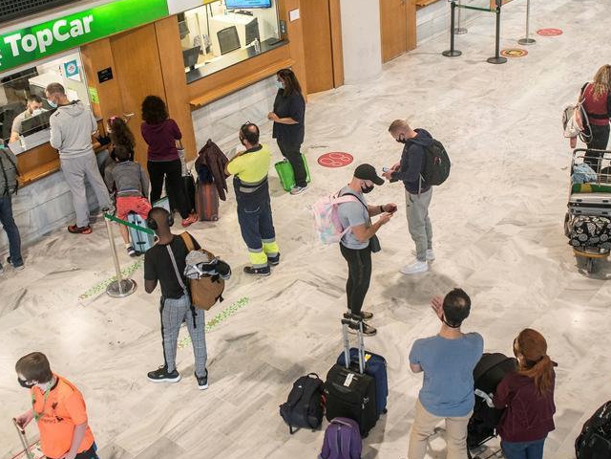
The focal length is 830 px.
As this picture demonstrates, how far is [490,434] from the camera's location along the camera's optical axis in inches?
255

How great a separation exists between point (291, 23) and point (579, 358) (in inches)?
288

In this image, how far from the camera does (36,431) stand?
7378 millimetres

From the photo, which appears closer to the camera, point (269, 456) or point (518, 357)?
point (518, 357)

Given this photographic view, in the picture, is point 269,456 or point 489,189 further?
point 489,189

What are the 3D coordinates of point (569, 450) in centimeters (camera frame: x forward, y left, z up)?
(656, -207, -173)

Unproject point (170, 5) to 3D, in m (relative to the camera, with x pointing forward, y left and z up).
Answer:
(10.45, 1.70, 2.82)

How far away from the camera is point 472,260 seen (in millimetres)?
9121

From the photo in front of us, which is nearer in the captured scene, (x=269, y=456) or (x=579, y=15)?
(x=269, y=456)

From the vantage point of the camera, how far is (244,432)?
704 centimetres

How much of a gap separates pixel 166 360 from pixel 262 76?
238 inches

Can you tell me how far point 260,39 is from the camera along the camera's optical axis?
12645 mm

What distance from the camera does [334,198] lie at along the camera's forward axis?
7300mm

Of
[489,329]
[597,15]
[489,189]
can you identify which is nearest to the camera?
[489,329]

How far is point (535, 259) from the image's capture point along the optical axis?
9060 millimetres

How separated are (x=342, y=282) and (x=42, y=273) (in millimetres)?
3431

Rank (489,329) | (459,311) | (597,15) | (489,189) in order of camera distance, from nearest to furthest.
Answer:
(459,311)
(489,329)
(489,189)
(597,15)

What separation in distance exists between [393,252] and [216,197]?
234 cm

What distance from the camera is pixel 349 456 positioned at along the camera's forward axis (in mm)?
6449

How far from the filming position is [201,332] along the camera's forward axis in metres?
7.15

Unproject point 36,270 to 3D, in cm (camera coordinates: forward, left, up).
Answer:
(962, 307, -46)

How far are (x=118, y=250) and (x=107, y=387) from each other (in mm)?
2562

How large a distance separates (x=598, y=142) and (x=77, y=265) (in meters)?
6.13
